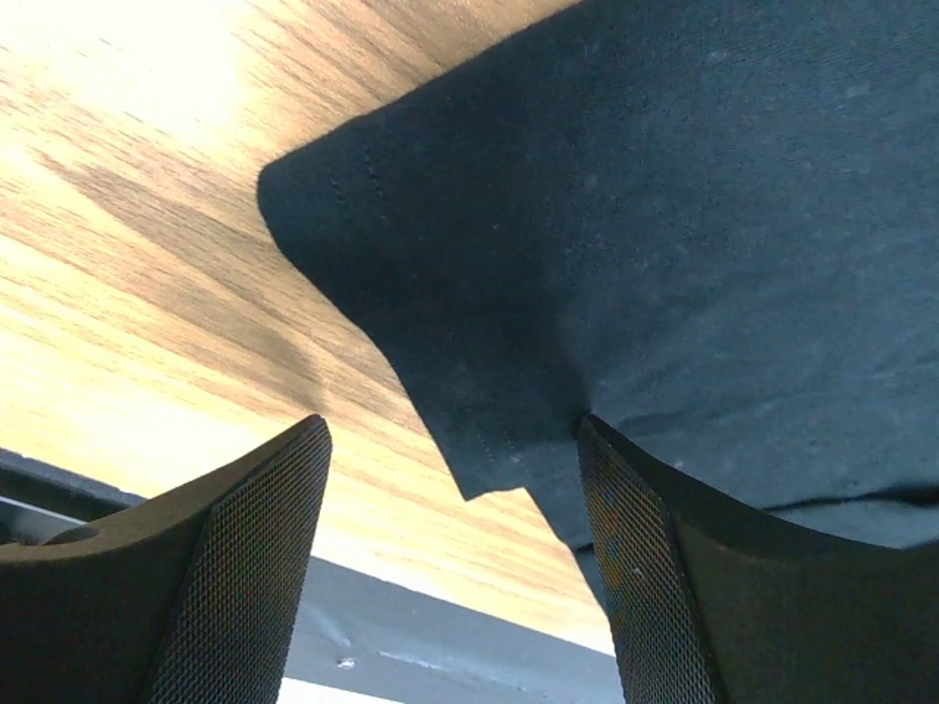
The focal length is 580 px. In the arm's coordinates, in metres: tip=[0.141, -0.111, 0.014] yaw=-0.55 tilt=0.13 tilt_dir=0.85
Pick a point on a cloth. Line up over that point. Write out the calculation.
Cloth: at (653, 219)
Spot straight below the gripper: (451, 418)
Offset right in the picture: about 0.042 m
Offset up in the picture: about 0.058 m
Picture right, in the arm's axes = (cos(yaw), sin(yaw)) = (cos(-0.55), sin(-0.55)) = (0.853, -0.523)
Picture up, in the arm's axes = (-sin(yaw), cos(yaw)) = (0.523, 0.853)
Move = offset right * picture right + offset up * picture up = 0.042 * (0.853, -0.523) + 0.058 * (0.523, 0.853) = (0.066, 0.028) m
Goal = tip + move = (0.141, -0.111) + (0.066, 0.028) = (0.207, -0.083) m
Length of the move = sqrt(0.066^2 + 0.028^2) = 0.072 m
Lined up already (within 0.02 m)? 0.072 >= 0.02, so no
